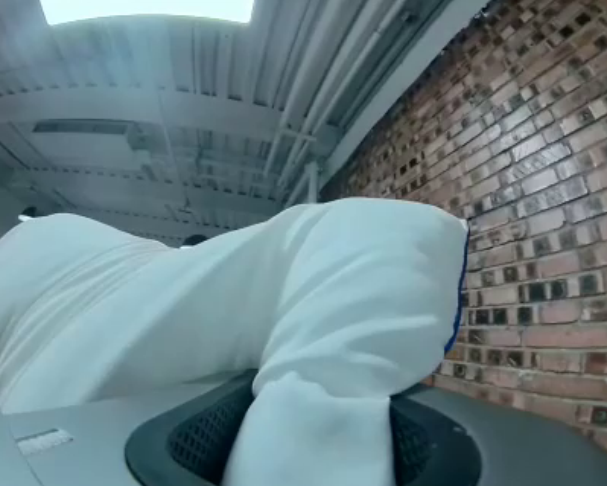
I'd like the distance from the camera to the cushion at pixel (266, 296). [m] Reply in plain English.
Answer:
From where the picture was taken, the cushion at pixel (266, 296) is about 0.11 m away.
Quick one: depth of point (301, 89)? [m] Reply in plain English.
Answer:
Point (301, 89) has a depth from the camera of 1.40 m.
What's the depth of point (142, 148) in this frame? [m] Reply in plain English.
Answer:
Looking through the camera, point (142, 148) is about 2.19 m away.
